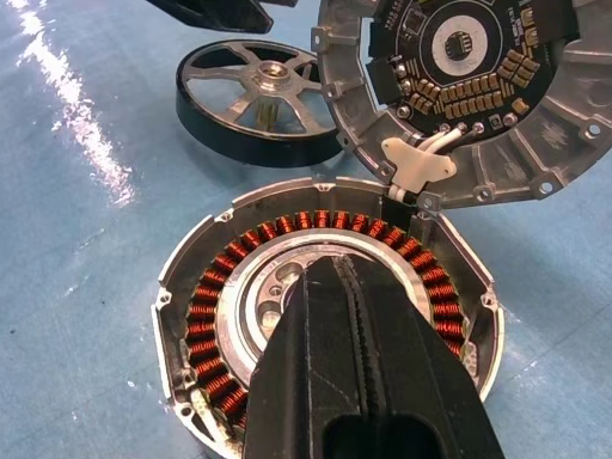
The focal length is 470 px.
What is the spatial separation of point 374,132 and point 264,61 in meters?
0.099

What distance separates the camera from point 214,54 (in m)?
0.241

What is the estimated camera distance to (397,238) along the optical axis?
0.156 meters

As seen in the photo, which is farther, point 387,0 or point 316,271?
point 387,0

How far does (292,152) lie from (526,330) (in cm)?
11.1

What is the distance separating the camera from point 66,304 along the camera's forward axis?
17.9 centimetres

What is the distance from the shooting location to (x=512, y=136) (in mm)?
131

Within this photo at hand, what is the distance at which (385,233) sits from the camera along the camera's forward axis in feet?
0.523

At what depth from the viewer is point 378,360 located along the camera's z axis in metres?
0.068

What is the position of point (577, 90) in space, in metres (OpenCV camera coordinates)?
(0.067, -0.035, 0.119)

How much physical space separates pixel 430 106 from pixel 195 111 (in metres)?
0.105

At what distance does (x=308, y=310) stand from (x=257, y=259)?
7.6 cm

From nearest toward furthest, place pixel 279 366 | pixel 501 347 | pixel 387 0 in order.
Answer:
pixel 279 366 → pixel 501 347 → pixel 387 0

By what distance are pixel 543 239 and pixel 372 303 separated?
0.133m

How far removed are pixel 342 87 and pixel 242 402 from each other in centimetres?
10.2

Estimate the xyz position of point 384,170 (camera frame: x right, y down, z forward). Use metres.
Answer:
(0.026, -0.020, 0.158)

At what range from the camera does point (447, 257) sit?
15.0cm

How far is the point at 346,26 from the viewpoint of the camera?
0.492 ft

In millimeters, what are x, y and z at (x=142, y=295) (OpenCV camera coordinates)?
(-62, 25, 179)

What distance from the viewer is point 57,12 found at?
1.165 ft

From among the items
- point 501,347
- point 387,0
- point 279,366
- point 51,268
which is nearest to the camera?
point 279,366

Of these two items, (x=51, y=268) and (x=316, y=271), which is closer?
(x=316, y=271)

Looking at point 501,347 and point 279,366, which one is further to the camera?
point 501,347
